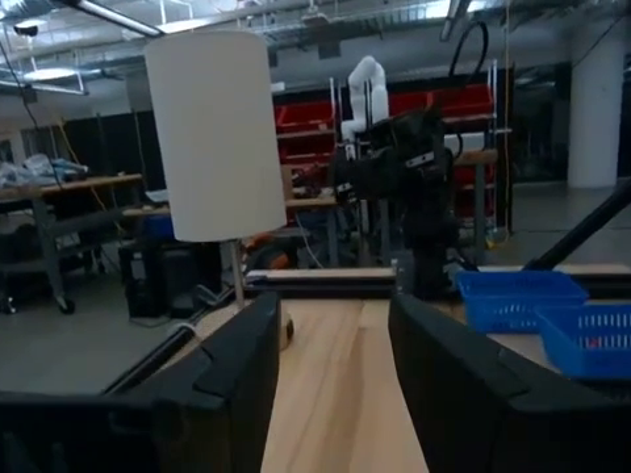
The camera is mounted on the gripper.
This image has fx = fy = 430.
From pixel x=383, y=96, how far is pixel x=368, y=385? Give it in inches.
91.8 inches.
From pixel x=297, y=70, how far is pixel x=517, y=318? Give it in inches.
189.2 inches.
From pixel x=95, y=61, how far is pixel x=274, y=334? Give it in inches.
222.7 inches.
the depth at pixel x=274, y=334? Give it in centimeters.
8.9 centimeters.
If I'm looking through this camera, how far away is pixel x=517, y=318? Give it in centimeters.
57.4 centimeters.
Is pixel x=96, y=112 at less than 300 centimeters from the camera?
Nope.
